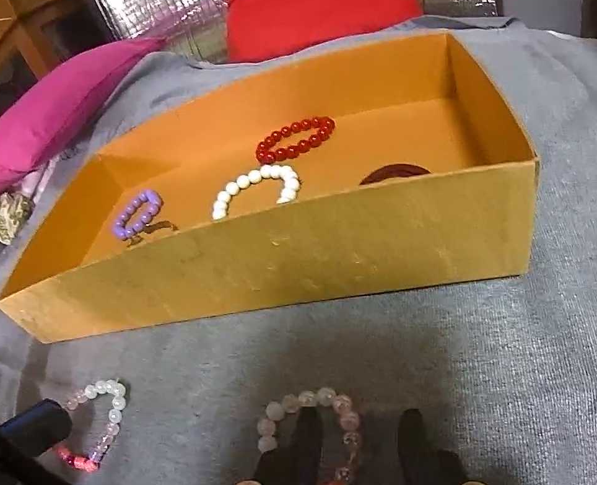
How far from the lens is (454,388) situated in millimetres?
129

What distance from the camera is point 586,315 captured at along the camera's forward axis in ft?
0.412

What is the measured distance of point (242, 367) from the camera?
17.3 centimetres

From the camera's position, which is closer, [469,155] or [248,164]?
[469,155]

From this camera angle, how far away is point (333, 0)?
2.106 feet

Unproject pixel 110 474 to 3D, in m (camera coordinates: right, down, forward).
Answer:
(-0.107, 0.115, 0.158)

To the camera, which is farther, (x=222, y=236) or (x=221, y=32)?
(x=221, y=32)

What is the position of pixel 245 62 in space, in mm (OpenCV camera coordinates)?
(-117, -371, 715)

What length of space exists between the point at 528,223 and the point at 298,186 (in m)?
0.150

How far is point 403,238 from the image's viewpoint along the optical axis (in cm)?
14.5

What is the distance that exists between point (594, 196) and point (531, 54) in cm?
23.7

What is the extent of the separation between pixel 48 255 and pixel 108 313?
0.479 feet

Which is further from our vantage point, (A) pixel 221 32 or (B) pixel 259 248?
(A) pixel 221 32

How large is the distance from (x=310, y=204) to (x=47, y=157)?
0.573 metres

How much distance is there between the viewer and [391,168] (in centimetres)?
21.9

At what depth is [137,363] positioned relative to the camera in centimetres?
20.6

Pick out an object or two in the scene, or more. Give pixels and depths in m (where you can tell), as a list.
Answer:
- orange box (323, 254): 0.159 m
- pink bracelet (307, 399)

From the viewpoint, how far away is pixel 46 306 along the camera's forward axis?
225 mm
